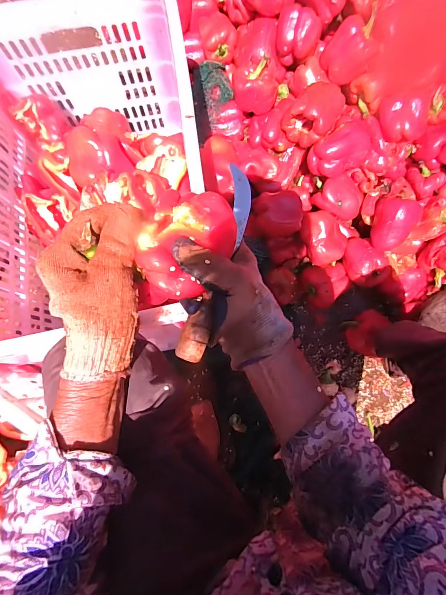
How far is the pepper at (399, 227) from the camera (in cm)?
65.3
